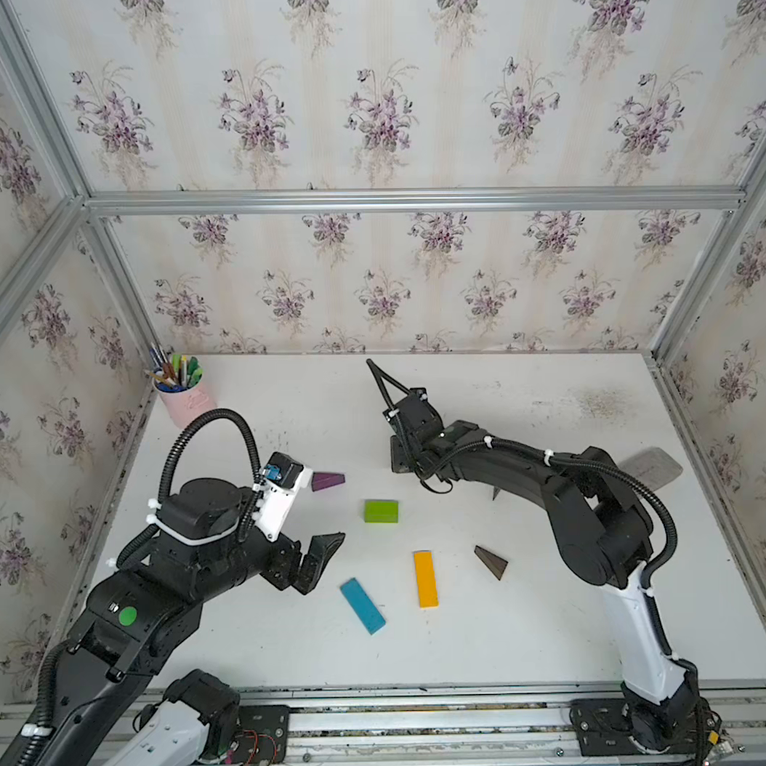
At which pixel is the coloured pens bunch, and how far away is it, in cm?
(171, 373), 104.1 cm
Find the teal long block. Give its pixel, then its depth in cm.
(352, 589), 87.1 cm
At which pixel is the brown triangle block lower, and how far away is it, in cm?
(497, 565), 88.2 cm
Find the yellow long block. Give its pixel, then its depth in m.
(422, 560), 0.907 m
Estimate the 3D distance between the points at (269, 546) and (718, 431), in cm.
95.2
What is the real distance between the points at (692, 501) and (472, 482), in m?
0.548
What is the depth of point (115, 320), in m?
1.098
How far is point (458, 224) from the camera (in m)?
1.042
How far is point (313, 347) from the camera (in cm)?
124.3
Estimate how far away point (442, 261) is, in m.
1.096
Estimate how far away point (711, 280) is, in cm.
108.8
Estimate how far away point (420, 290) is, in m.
1.145
